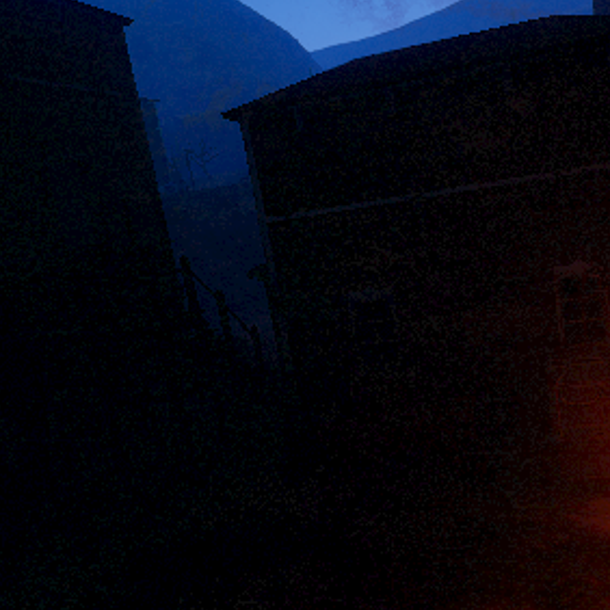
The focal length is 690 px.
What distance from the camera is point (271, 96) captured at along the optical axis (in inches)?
547

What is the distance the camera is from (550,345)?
12.7 m

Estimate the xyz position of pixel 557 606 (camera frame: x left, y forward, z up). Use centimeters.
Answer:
(-312, 803, -371)

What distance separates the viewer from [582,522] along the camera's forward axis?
9772 millimetres

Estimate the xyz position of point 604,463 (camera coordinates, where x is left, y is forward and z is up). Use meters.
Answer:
(-4.94, 10.73, -2.62)

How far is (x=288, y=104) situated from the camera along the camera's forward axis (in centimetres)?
1329

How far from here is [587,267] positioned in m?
12.2

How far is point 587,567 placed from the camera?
8.66 m

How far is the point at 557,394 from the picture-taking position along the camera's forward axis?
10715 millimetres

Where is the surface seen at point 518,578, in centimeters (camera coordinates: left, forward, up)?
(-286, 875, -364)

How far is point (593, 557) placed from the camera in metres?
8.88

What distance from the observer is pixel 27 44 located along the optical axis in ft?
56.4
